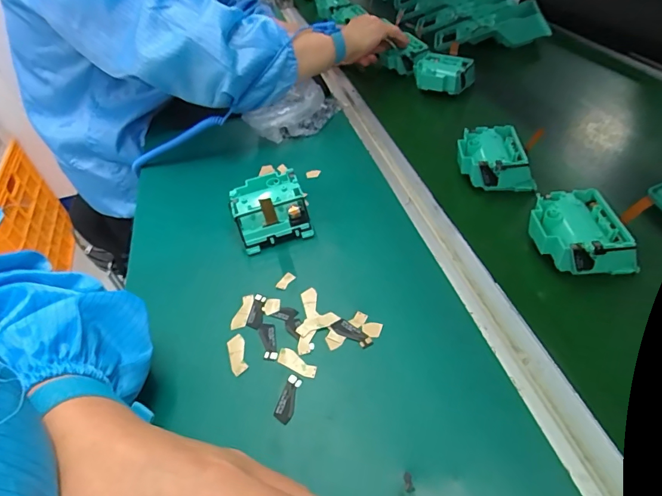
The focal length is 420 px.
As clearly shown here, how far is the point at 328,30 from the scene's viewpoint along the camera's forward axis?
572 mm

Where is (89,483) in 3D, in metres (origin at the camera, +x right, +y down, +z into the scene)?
(-0.106, 0.104, 0.183)

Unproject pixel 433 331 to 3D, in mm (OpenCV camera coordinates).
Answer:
(85, 69, 344)

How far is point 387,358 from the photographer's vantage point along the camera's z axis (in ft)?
1.088

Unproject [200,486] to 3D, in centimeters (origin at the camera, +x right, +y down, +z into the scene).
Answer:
(-5.8, 10.6, 18.5)

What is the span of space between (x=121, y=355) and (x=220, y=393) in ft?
0.266

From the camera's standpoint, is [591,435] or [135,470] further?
[591,435]

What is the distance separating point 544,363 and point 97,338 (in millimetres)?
319

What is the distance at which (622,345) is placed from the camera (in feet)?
1.204

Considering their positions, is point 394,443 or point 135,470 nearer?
point 135,470

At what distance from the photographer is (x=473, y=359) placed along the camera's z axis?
1.060 ft

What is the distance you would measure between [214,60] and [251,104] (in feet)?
0.226

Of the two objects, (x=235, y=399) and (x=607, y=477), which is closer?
(x=607, y=477)

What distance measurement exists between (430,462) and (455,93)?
51.5cm

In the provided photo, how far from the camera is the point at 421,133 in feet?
2.155

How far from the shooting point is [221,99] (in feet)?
1.620

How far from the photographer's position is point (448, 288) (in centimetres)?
36.9

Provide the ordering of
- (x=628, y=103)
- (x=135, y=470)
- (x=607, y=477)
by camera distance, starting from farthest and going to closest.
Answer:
(x=628, y=103) > (x=607, y=477) > (x=135, y=470)

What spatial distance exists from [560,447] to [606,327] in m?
0.150

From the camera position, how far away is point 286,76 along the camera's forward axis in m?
0.524

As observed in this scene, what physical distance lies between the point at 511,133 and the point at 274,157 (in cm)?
29.5

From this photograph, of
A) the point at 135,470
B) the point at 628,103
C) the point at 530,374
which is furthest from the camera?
the point at 628,103

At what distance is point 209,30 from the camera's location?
1.462ft
